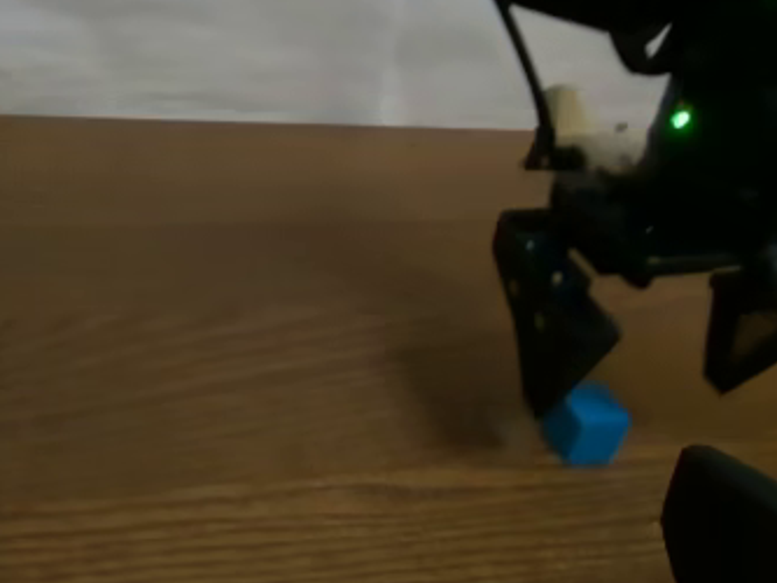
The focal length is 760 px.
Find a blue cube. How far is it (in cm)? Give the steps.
Pixel: (586, 423)
Edge pixels: (560, 455), (615, 400)
Size in pixels = √((615 - 560)² + (455 - 400)²) = 78 px
Real size ≈ 3.6 cm
Depth = focal length × real size / size in pixels = 760 × 3.6 / 78 = 35.1 cm
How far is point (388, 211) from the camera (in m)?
0.546
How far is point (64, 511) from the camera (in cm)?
29.3
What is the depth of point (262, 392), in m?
0.366
